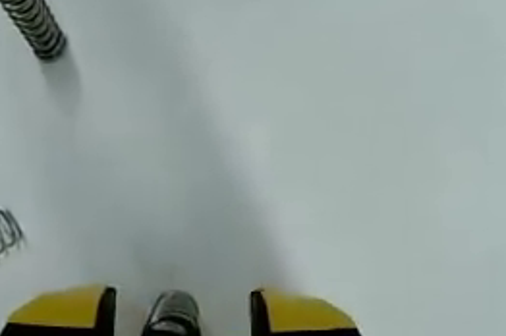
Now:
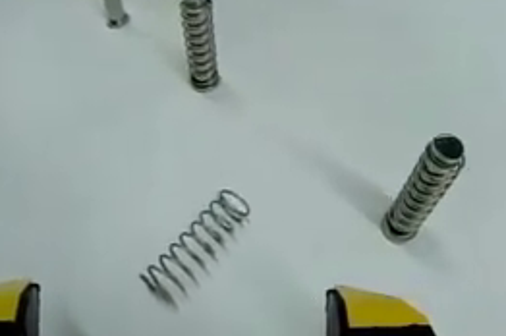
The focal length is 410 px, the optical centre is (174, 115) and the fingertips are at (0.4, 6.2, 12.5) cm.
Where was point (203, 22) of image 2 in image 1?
out of view
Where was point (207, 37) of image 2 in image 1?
[36, 10]
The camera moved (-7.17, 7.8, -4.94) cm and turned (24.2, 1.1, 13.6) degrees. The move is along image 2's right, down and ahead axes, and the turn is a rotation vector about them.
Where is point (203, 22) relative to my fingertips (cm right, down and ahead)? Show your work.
Match in image 1: out of view, so can't triangulate
Depth by eye ≈ 19.2 cm
Right of the camera ≈ 1.4 cm
Down from the camera ≈ -4.5 cm
From the fingertips = (right, down, depth) − fingertips = (1.4, -4.5, 19.2) − (0.4, 6.2, 12.5) = (1.0, -10.7, 6.7) cm
If I closed now, would that point be between the fingertips? no
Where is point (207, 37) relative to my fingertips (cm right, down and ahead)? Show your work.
Match in image 1: (36, 10)
Lens distortion: noticeable, but triangulation still works here
With the camera's turn undone = (36, 10) rotated by (-24.2, -1.1, -13.6) degrees = (27, 221)
Shift in y = 221 − 37 = 184 px
Pixels from centre = 221 − 115 = 106 px
Depth = (focal length × move down − pixels from centre × move ahead) / shift = (410 × 7.8 − 106 × (-4.94)) / 184 = (3198 − (-523.64)) / 184 = 3721.64 / 184 = 20.2 cm
Right of the camera = (x − centre x) × depth / focal length = (207 − 174) × 20.2 / 410 = 1.6 cm
Down from the camera = (y − centre y) × depth / focal length = (37 − 115) × 20.2 / 410 = -3.8 cm
From the fingertips = (right, down, depth) − fingertips = (1.6, -3.8, 20.2) − (0.4, 6.2, 12.5) = (1.2, -10.0, 7.7) cm
If I closed now, would that point be between the fingertips? no
